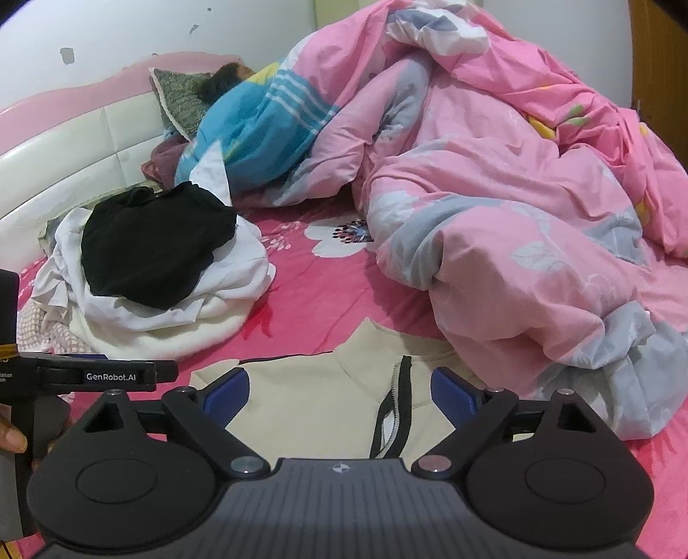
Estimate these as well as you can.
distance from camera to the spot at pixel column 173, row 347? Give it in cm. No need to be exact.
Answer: 37 centimetres
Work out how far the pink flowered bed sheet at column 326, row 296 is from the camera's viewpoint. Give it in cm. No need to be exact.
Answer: 49 centimetres
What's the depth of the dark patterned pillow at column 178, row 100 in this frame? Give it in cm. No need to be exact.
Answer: 87 centimetres
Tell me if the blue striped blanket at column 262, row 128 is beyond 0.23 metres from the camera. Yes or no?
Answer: yes
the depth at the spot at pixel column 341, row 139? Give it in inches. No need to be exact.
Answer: 23 inches
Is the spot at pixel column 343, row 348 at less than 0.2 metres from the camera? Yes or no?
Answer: no
